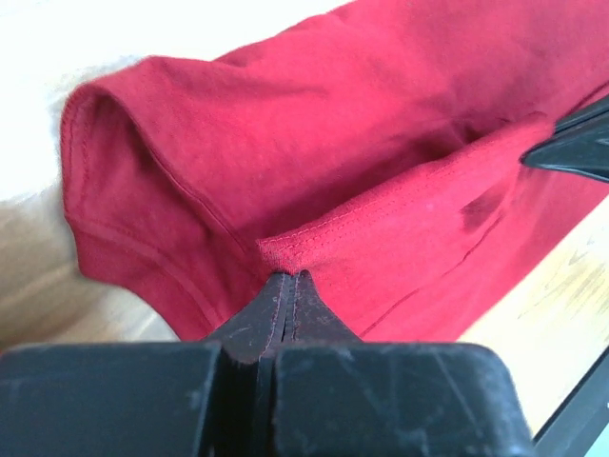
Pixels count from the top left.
Input: How far off is pixel column 192, row 326 from whoever took this picture? Tell me briefly.
Output: 0.188m or so.
Input: Please tell me the depth of pixel column 344, row 189 as seen from the camera. Tell me briefly.
Output: Depth: 0.213m.
Input: Which one is farther, camera-wise: pixel column 212, row 324 or pixel column 19, row 84? Answer in a sentence.
Output: Pixel column 212, row 324 sits farther back.
Input: Pixel column 190, row 106 — depth? Tell me briefly.
Output: Approximately 0.163m.
Input: Depth reading at pixel column 314, row 378? Tell me briefly.
Output: Approximately 0.031m.
Input: What's the distance from my viewpoint to pixel column 186, row 174? Answer in a sentence.
Output: It's 0.166m away.
